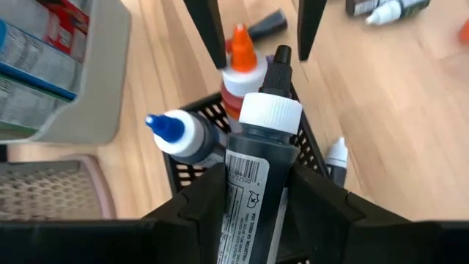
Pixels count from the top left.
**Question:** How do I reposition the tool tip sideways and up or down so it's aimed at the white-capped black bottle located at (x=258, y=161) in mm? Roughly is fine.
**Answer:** left by 1 mm, up by 13 mm

